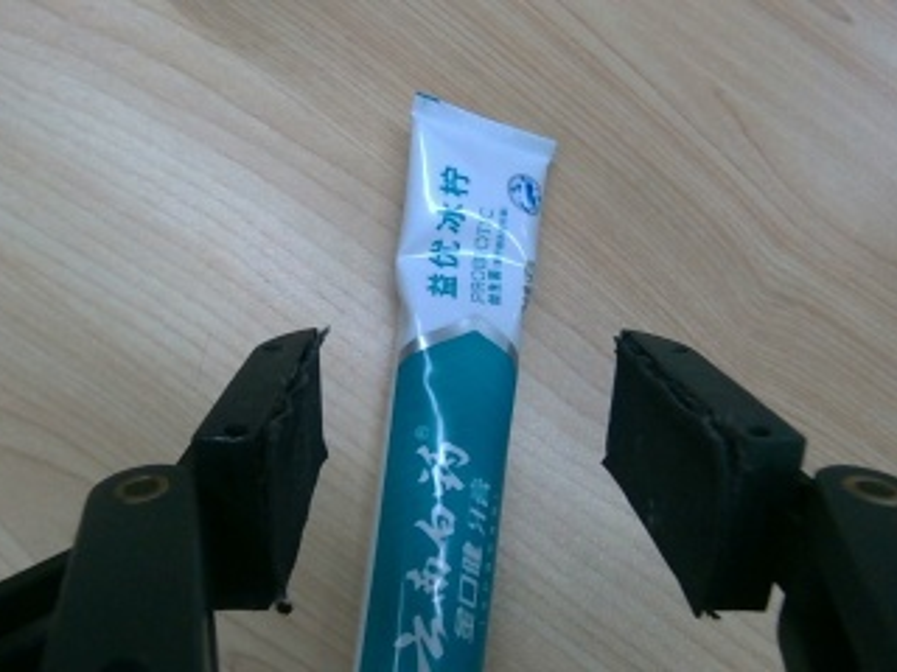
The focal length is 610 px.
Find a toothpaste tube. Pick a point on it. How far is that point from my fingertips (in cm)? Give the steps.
Where the fingertips would meet: pixel (464, 382), depth ≈ 11.2 cm
Toothpaste tube: pixel (449, 407), depth ≈ 15.3 cm
Forward = object depth − fingertip depth = 15.3 − 11.2 = 4.1 cm
Right of the fingertips ≈ 0.0 cm
Down from the fingertips ≈ 0.9 cm
Straight-line distance = √(forward² + right² + down²) = √(4.1² + 0.0² + 0.9²) = 4.2 cm
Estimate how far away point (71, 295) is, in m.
0.168
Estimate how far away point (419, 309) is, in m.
0.163
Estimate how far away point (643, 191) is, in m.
0.196
